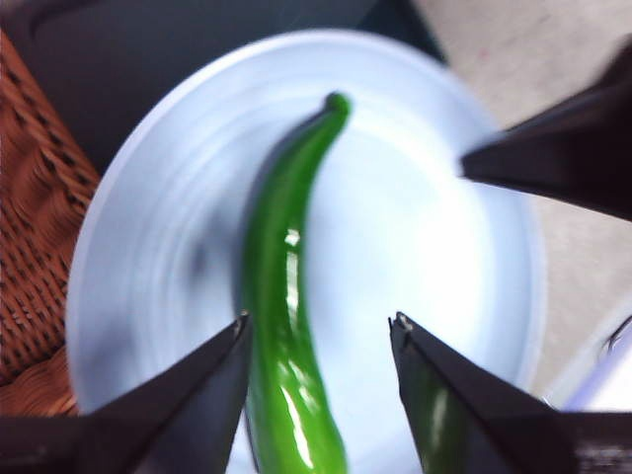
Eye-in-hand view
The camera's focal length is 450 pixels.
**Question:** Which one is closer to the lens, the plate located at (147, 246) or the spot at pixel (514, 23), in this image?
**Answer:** the plate located at (147, 246)

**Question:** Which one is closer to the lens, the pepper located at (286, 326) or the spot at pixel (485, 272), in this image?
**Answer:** the pepper located at (286, 326)

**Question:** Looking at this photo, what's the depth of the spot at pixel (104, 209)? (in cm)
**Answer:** approx. 16.5 cm

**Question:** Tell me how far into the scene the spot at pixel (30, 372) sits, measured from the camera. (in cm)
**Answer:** approx. 22.3 cm

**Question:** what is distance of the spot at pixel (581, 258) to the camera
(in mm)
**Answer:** approx. 386 mm

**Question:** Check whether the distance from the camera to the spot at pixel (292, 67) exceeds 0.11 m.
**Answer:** yes

